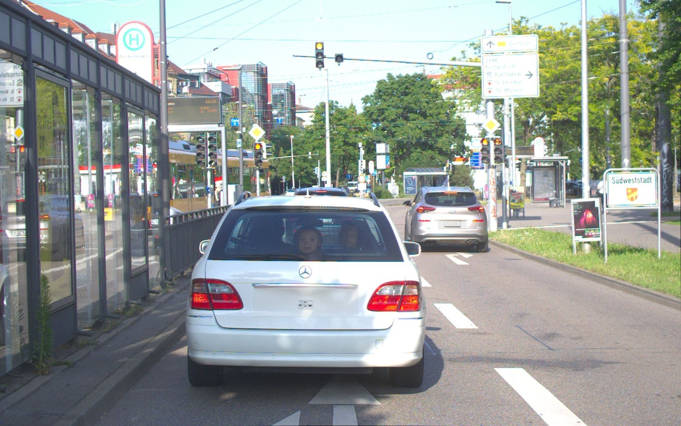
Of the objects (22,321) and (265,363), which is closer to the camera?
(265,363)

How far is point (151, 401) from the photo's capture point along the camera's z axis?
8.72m

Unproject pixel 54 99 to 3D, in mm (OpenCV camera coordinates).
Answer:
(-2197, -840, 9420)

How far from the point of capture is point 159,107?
590 inches

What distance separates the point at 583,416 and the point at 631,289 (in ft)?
35.7

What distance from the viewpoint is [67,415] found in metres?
7.57

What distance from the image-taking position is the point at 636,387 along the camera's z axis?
958 cm

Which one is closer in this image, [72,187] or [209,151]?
[72,187]

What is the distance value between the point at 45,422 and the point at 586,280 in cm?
1489

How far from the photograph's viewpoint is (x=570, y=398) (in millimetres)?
9074

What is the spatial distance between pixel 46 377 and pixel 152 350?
6.38 feet

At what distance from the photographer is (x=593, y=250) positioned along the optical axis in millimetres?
25519

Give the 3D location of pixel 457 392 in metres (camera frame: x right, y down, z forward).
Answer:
(0.92, 1.40, 9.33)

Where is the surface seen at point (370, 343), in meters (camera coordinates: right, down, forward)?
(0.22, 0.89, 8.07)

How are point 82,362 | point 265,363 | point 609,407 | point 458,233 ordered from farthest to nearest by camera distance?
1. point 458,233
2. point 82,362
3. point 609,407
4. point 265,363

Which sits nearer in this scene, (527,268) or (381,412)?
(381,412)

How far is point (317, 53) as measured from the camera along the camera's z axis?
38.1 metres

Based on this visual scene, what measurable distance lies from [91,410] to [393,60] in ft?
102

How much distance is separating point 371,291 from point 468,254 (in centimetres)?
2104

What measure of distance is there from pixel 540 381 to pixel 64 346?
3803mm

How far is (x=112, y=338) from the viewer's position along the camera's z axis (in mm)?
10946

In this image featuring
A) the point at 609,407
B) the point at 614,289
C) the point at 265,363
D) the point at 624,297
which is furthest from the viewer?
the point at 614,289

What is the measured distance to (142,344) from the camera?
11.0m
